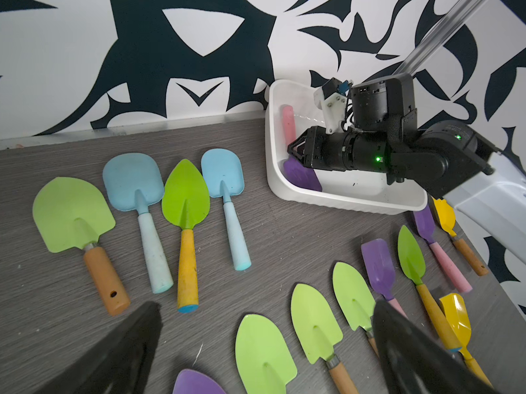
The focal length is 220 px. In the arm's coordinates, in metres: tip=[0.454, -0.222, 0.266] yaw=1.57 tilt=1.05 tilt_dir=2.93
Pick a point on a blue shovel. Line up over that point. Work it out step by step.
Blue shovel: at (223, 175)
Where the gripper would land: (200, 327)
Gap right in the image ~ 0.008 m
Gap up in the image ~ 0.215 m
Image right, in the arm's axes = (cos(yaw), sin(yaw)) = (cos(1.57), sin(1.57)) = (0.001, 1.000)
Image up, in the arm's axes = (-sin(yaw), cos(yaw)) = (-1.000, 0.001)
Move = gap right * image right + gap up * image up = 0.008 * (0.001, 1.000) + 0.215 * (-1.000, 0.001) = (-0.215, 0.008) m
Target = tip + move = (0.454, -0.222) + (-0.215, 0.008) = (0.239, -0.214) m
Length of the move = sqrt((-0.215)**2 + 0.008**2) = 0.215 m
Lined up to begin with (within 0.02 m)? 0.215 >= 0.02, so no
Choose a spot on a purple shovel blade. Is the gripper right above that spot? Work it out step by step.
Purple shovel blade: at (377, 257)
Where the gripper would land: (200, 327)
Gap right in the image ~ 0.310 m
Gap up in the image ~ 0.106 m
Image right, in the arm's axes = (cos(yaw), sin(yaw)) = (cos(1.57), sin(1.57)) = (0.001, 1.000)
Image up, in the arm's axes = (-sin(yaw), cos(yaw)) = (-1.000, 0.001)
Move = gap right * image right + gap up * image up = 0.310 * (0.001, 1.000) + 0.106 * (-1.000, 0.001) = (-0.106, 0.310) m
Target = tip + move = (0.454, -0.222) + (-0.106, 0.310) = (0.348, 0.088) m
Length of the move = sqrt((-0.106)**2 + 0.310**2) = 0.328 m
Lined up (within 0.02 m)? 0.328 >= 0.02, so no
